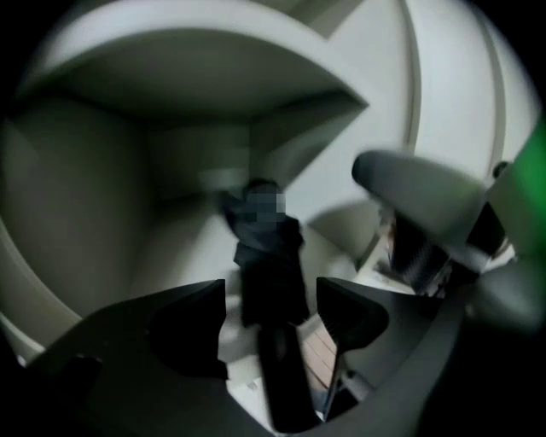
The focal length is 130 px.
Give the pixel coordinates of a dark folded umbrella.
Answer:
(270, 257)

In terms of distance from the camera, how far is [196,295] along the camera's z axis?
0.05 metres

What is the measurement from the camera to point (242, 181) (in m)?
0.41
